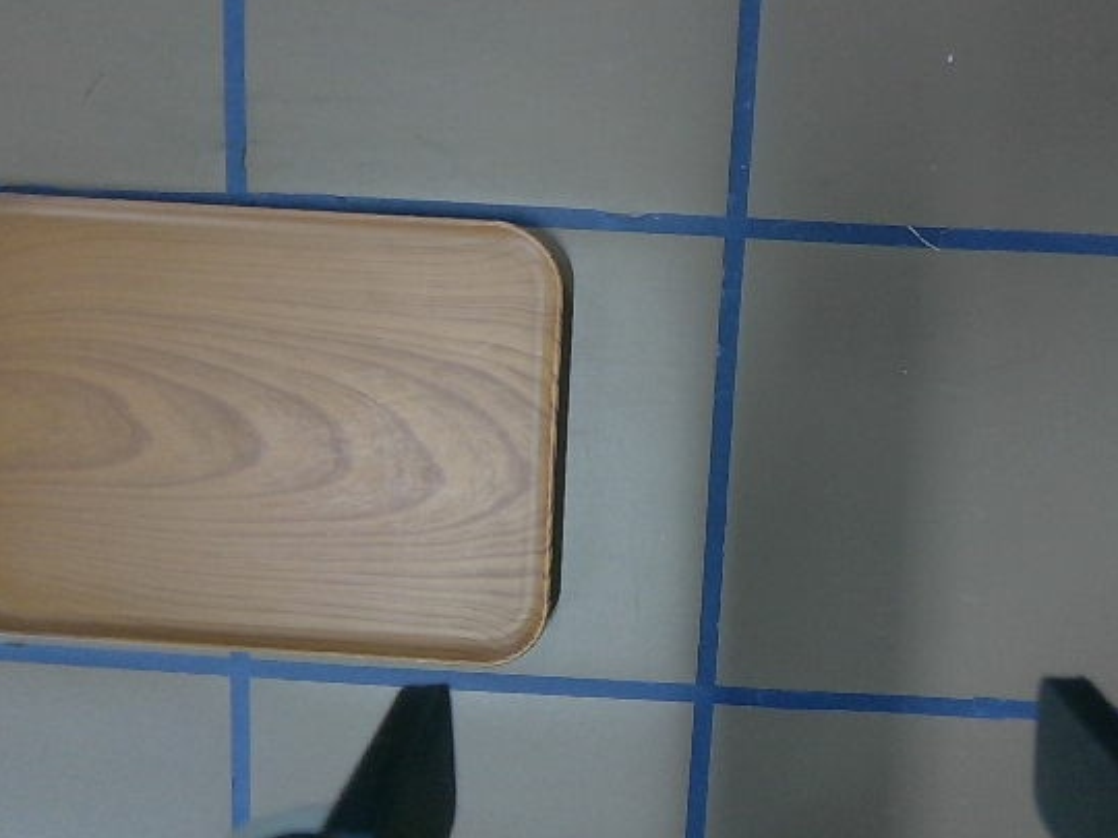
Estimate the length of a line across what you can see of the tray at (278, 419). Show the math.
Actual span ≈ 22.7 cm
Edges: (259, 647), (285, 212)
Apparent span = √((285 − 259)² + (647 − 212)²) = 436 px
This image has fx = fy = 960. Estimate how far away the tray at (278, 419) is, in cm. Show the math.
Depth = focal length × actual span ÷ apparent span = 960 × 22.7 ÷ 436 = 50.0 cm
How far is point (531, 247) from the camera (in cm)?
47.1
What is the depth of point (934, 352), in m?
0.477
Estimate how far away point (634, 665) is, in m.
0.502
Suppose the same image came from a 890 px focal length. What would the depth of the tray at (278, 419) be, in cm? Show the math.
Depth = focal length × actual span ÷ apparent span = 890 × 22.7 ÷ 436 = 46.3 cm
